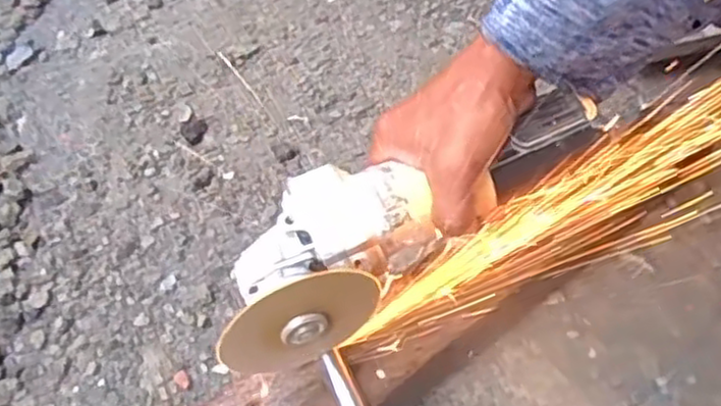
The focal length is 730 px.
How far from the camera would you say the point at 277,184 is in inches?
27.86

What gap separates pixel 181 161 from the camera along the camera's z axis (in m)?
0.732

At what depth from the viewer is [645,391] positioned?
0.525m

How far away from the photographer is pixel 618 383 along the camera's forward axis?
536 mm

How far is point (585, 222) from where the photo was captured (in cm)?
50.1

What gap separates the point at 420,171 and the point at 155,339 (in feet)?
0.915

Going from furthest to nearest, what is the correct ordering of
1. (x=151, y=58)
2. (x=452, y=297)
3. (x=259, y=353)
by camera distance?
1. (x=151, y=58)
2. (x=452, y=297)
3. (x=259, y=353)

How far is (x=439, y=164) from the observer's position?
1.435ft

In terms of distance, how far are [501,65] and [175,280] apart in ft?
1.146

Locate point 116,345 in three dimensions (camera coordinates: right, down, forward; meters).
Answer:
(-0.198, 0.116, 0.595)

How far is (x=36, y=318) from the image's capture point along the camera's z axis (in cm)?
61.4

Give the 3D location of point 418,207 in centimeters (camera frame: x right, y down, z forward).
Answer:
(3.6, 0.3, 45.7)

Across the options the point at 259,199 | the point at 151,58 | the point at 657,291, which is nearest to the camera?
the point at 657,291

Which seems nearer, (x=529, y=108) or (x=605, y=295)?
(x=529, y=108)

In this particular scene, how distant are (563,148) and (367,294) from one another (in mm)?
157

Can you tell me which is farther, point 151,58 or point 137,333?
point 151,58

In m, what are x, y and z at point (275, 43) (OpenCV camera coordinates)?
(-0.098, -0.184, 0.846)

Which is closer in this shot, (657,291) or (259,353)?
(259,353)

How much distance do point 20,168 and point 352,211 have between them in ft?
1.407

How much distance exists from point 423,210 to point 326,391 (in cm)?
14.3

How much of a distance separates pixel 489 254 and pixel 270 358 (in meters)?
0.161

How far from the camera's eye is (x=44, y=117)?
2.544 feet

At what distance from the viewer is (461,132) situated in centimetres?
43.8
